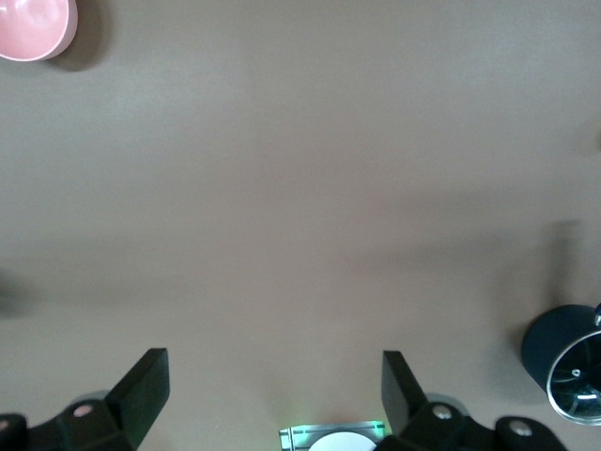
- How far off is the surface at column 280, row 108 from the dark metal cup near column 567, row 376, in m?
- about 0.59 meters
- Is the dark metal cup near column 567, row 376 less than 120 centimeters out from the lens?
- yes
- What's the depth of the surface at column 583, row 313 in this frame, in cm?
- about 56 centimeters
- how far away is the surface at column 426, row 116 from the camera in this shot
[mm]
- about 517 millimeters
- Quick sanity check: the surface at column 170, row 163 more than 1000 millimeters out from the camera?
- no
